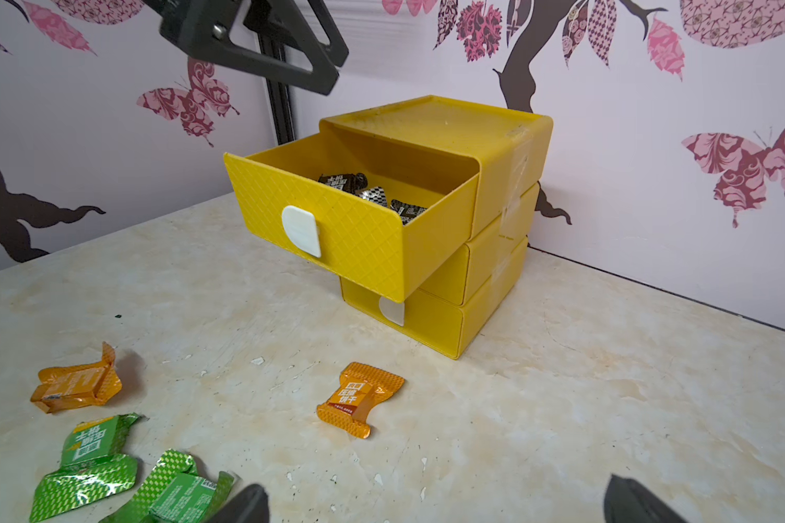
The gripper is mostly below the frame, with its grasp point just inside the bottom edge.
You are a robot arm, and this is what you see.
my fingertips and the top drawer near (373,251), less than 30 centimeters apart?
Yes.
Which way and how far, horizontally and vertically, to line the fingers up with the small white tab handle near (297,220)?
Correction is 10.9 centimeters to the left and 2.1 centimeters up.
remaining gripper advance to the small white tab handle near (297,220)?
19.7 centimeters.
